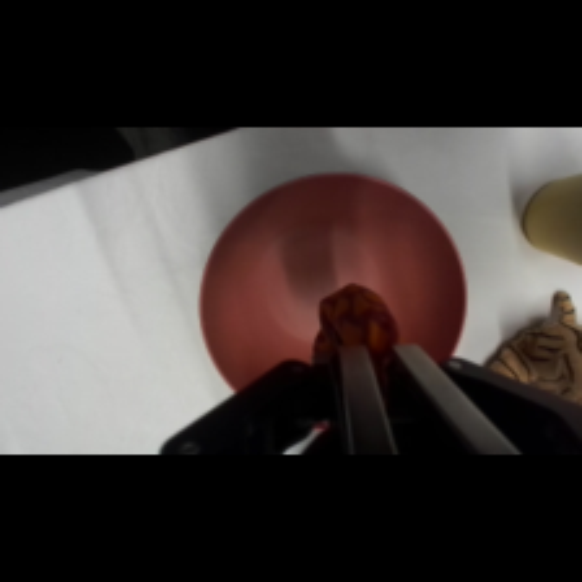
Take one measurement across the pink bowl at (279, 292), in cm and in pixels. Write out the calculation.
Actual size ≈ 16.6 cm
Edges: (202, 293), (459, 256)
Apparent size = √((459 − 202)² + (293 − 256)²) = 260 px
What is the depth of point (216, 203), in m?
0.25
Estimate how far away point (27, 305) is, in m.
0.27
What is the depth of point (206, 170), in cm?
24.2
